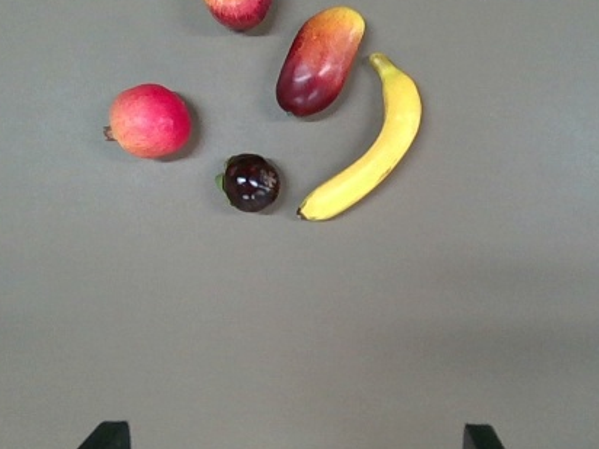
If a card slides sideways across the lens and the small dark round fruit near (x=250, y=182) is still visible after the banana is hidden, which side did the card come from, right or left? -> right
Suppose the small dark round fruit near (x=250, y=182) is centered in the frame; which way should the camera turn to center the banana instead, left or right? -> right
